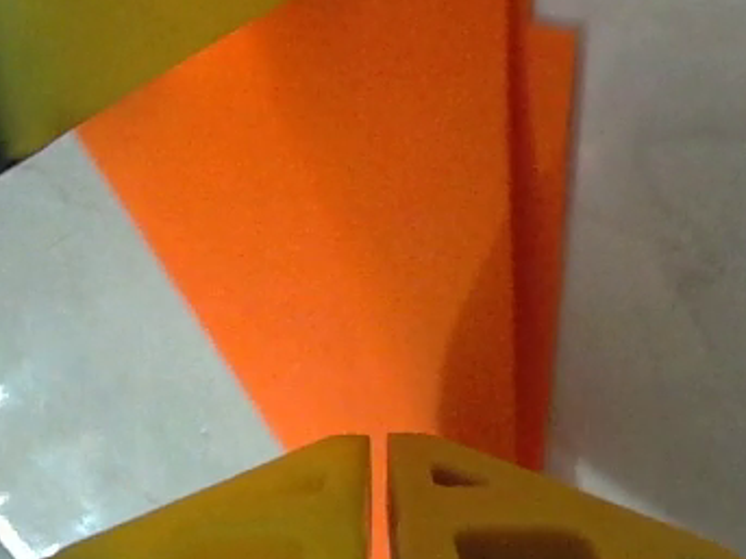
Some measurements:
What is the current distance between the fingertips and the paper located at 333,181, in millimetres? Format: JSON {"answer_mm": 34}
